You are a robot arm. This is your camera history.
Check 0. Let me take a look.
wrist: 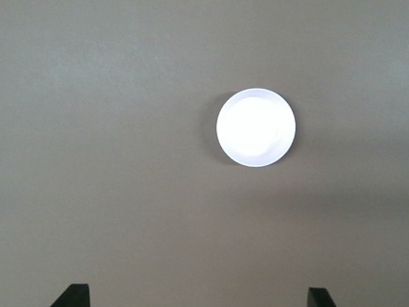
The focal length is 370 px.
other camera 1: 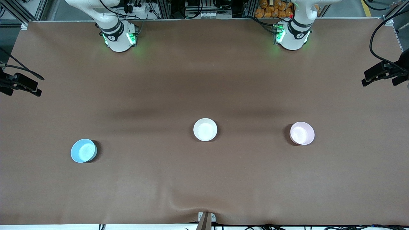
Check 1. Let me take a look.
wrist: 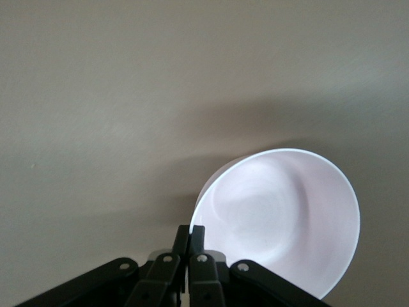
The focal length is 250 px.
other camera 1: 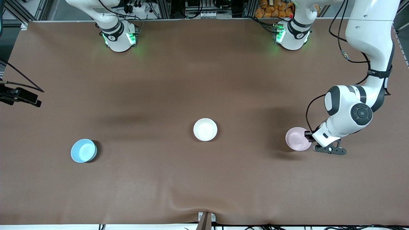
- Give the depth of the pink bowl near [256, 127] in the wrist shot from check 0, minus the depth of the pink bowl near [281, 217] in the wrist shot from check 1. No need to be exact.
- 40 cm
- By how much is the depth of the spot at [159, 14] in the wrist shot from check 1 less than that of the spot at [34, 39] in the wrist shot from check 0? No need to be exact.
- 40 cm
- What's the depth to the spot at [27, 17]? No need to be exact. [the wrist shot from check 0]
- Roughly 60 cm
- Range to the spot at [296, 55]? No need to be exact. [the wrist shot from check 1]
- Roughly 21 cm
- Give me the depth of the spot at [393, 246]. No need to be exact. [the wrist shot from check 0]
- Roughly 61 cm
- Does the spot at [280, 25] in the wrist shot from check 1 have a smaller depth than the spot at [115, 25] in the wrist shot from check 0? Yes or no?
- Yes
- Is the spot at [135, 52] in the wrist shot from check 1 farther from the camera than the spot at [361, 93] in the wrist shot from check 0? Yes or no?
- No
